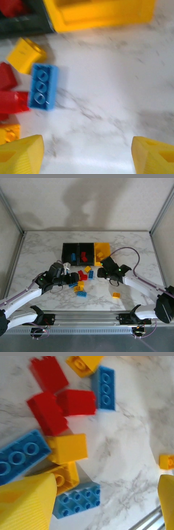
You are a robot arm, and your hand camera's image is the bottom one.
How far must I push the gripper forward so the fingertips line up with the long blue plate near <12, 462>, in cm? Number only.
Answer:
5.0
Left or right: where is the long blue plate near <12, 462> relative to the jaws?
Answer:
left
